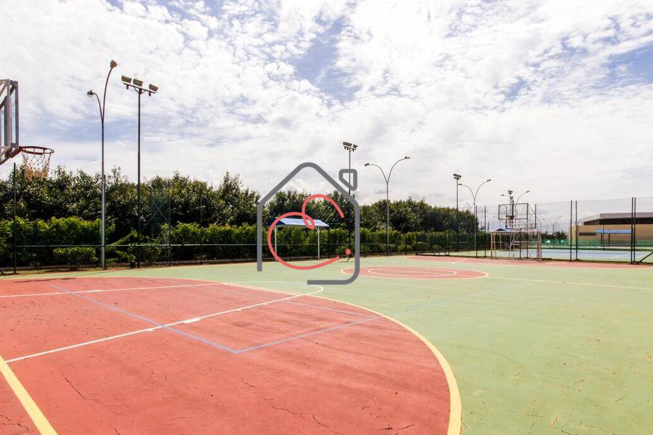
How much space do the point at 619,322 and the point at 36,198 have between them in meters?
37.2

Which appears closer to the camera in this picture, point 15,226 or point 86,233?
point 15,226

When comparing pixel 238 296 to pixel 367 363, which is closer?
pixel 367 363

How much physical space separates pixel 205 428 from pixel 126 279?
47.4 feet

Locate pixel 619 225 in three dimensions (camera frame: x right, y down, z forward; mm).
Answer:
(55905, 1702, 78518)

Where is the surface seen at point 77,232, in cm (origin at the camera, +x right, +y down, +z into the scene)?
(-1403, 85, 2168)

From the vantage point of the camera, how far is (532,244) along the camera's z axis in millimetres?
41814

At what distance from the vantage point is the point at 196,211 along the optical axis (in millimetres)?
37189

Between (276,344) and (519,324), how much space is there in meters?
5.21

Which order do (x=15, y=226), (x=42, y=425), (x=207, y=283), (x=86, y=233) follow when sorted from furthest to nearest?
(x=86, y=233), (x=15, y=226), (x=207, y=283), (x=42, y=425)

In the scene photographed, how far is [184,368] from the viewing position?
557 centimetres

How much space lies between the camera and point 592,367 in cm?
585

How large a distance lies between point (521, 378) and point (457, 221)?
37.8 m

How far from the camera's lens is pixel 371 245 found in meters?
37.7

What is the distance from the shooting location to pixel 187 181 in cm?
4281

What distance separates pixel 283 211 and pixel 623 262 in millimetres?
32326

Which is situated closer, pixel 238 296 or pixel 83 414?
pixel 83 414

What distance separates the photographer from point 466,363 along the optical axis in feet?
19.4

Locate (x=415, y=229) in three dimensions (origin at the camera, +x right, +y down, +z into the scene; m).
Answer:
(14.71, 2.10, 66.74)

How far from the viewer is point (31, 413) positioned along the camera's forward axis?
409cm

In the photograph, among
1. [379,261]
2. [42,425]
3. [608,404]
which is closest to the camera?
[42,425]

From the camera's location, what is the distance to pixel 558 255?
3801cm

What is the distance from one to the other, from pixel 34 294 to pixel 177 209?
25.6 metres
